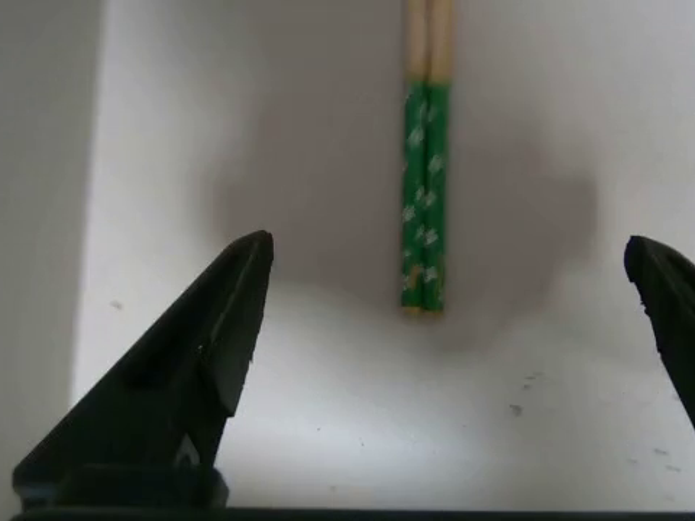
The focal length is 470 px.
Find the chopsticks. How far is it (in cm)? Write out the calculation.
Pixel: (423, 172)
Opposite edges: (403, 156), (447, 157)
Size in the image = sqrt((447 - 403)**2 + (157 - 156)**2) = 44 px
True size ~ 1.4 cm
Distance from the camera = focal length * true size / size in the image = 470 * 1.4 / 44 = 15.0 cm
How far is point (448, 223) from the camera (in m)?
0.154
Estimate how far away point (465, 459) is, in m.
0.167
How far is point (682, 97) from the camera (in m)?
0.146
